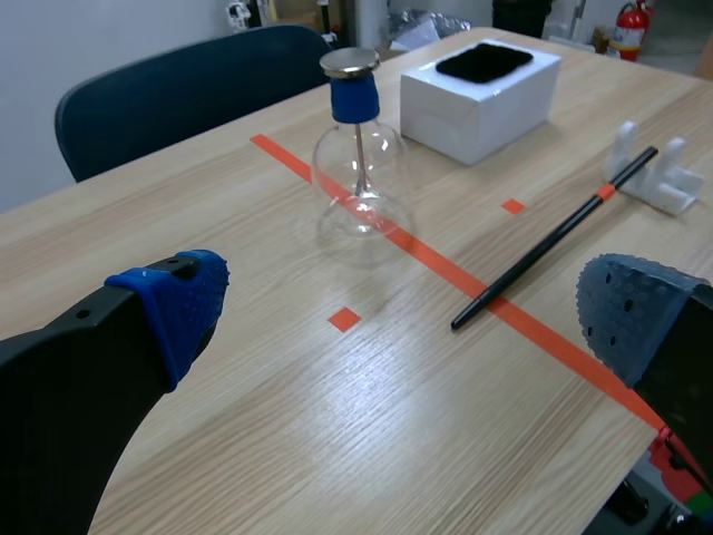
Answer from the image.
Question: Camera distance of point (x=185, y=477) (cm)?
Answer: 27.0 cm.

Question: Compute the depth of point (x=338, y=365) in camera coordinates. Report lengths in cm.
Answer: 32.1 cm.

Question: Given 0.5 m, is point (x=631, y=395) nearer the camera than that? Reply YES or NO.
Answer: YES.

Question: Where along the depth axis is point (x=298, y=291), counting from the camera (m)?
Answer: 0.375 m.

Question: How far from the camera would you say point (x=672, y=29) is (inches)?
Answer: 96.0 in.

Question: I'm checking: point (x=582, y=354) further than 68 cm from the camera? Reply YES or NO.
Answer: NO.

